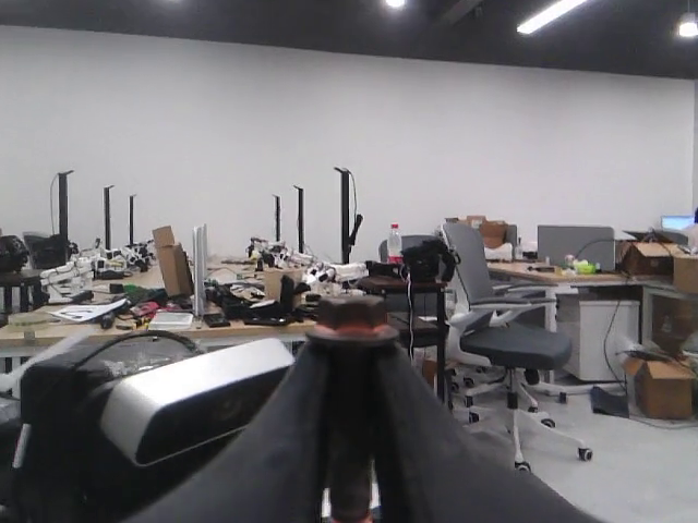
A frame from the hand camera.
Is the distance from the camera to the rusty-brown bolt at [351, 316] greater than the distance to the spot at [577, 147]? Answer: No.
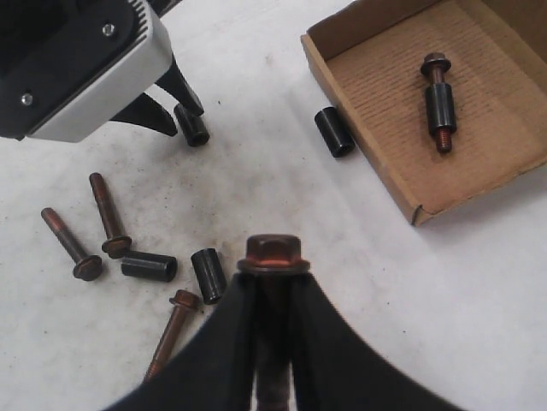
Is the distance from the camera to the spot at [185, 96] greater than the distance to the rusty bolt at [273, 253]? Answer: Yes.
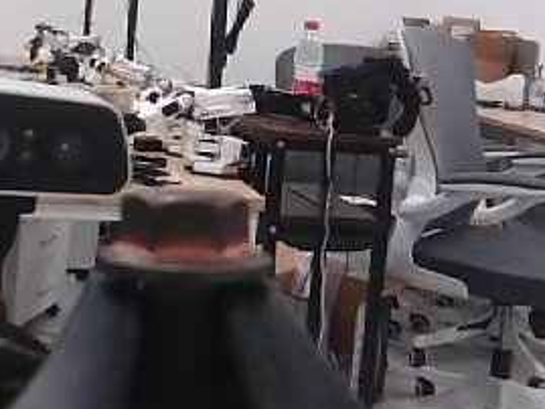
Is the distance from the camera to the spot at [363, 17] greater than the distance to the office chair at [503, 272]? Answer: Yes.
